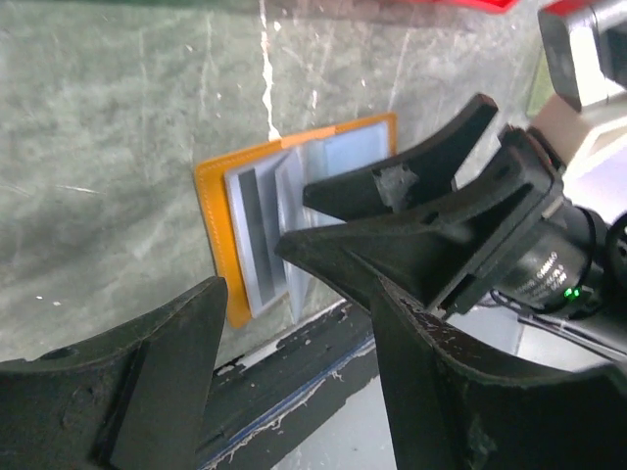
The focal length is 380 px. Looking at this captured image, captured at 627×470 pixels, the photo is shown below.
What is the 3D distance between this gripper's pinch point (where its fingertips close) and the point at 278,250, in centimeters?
5.5

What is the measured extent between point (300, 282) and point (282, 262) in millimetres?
25

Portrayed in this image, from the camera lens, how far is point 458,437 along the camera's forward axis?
0.061 m

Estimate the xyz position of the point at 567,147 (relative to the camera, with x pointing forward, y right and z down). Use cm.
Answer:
(15.9, 10.7, -3.8)

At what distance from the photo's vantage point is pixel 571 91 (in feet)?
0.512

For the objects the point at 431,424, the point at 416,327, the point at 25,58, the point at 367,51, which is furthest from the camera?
the point at 367,51

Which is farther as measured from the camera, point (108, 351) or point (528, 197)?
point (528, 197)

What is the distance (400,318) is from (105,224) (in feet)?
0.455

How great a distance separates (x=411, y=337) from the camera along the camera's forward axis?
8.6 centimetres

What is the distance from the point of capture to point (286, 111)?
0.737ft

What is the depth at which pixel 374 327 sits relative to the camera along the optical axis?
131 millimetres

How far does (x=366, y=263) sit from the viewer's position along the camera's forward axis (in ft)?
0.608

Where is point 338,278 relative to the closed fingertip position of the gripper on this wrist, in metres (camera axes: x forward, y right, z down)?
(0.049, 0.012, 0.002)

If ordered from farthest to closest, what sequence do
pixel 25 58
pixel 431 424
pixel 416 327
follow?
pixel 25 58 > pixel 416 327 > pixel 431 424

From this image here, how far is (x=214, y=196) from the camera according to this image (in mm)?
205

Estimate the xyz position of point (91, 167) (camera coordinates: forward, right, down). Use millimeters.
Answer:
(160, -93, -29)

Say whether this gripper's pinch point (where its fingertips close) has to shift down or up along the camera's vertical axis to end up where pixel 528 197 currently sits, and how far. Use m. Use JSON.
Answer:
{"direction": "up", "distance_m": 0.033}

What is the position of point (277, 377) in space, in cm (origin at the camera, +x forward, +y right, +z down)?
(28.5, -2.6, 10.4)

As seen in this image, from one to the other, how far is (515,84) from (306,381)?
41.3cm

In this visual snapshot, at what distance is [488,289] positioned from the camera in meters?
0.182

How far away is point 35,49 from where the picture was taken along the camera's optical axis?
137 mm

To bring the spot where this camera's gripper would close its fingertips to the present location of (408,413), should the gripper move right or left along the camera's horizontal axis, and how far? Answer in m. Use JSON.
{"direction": "right", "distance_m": 0.020}

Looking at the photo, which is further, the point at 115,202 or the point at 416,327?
the point at 115,202

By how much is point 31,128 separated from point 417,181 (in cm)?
18.7

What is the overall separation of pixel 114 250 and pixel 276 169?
0.100 meters

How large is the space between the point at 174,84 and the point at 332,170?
0.391 feet

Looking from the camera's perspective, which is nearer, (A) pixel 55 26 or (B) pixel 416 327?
(B) pixel 416 327
